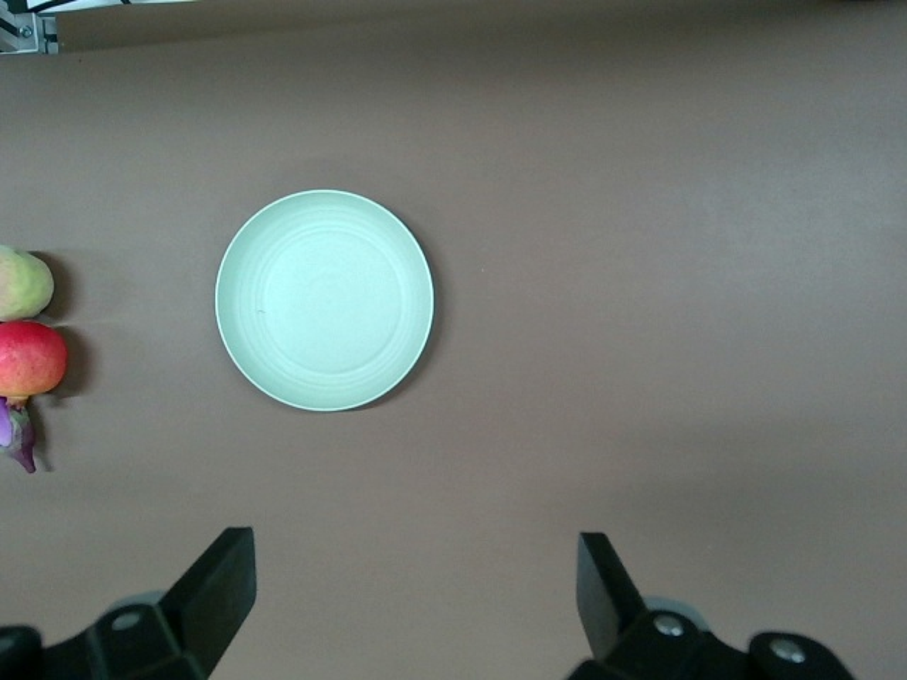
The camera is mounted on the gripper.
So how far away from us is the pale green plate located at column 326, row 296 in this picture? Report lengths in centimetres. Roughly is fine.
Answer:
58 cm
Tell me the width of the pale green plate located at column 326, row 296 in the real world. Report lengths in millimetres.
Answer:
226 mm
